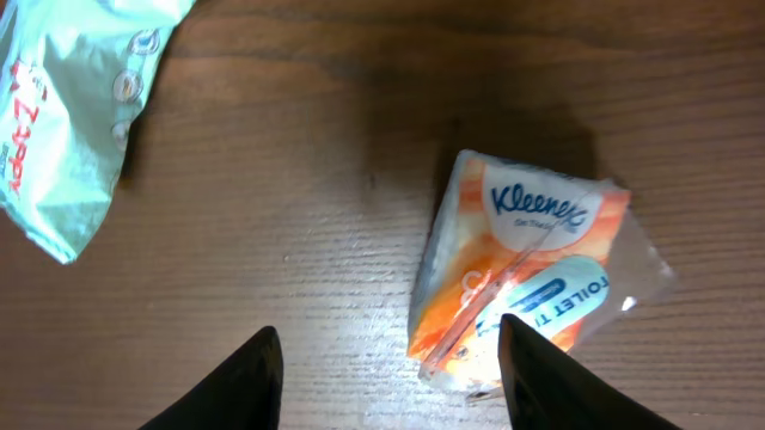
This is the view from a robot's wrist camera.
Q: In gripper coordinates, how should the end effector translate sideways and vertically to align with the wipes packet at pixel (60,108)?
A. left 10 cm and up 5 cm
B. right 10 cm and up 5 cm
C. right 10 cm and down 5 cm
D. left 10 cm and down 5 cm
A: A. left 10 cm and up 5 cm
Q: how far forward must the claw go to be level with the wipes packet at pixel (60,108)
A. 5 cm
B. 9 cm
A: A. 5 cm
